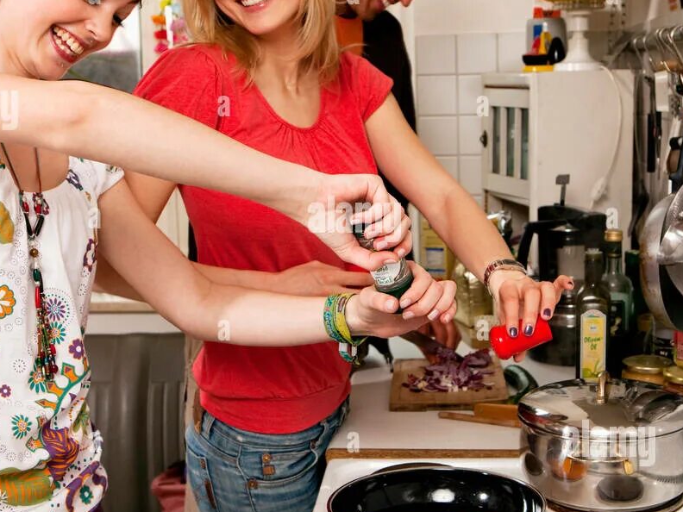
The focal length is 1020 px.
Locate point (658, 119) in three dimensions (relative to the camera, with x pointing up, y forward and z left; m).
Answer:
(0.27, 2.03, -0.63)

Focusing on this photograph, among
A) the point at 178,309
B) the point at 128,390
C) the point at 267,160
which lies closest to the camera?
the point at 267,160

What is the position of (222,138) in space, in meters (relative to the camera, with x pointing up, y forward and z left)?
(0.11, 0.92, 0.11)

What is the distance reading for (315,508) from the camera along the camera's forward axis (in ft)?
4.10

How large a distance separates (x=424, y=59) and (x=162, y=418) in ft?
3.95

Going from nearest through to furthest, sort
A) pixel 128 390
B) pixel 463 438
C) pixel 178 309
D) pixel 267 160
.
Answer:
pixel 267 160, pixel 178 309, pixel 463 438, pixel 128 390

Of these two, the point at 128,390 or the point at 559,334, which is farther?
the point at 128,390

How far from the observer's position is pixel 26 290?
3.39 feet

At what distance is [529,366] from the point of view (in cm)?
192

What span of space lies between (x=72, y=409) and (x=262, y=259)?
389mm

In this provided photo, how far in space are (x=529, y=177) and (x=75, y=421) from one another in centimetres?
140

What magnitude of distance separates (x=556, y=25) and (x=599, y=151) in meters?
0.43

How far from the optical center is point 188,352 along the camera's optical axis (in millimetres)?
2013

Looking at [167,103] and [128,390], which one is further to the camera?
[128,390]

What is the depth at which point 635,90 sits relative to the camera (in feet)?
7.26

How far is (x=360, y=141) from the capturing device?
1.45 meters

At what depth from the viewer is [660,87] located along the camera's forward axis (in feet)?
6.19

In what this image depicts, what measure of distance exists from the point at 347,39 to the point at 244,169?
4.17 ft

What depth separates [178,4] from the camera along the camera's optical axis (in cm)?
295

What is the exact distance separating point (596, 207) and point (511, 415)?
81cm

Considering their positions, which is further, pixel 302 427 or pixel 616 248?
pixel 616 248

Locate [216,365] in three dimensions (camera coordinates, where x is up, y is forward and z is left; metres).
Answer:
(-0.15, 1.41, 0.17)

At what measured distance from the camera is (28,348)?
1.03m
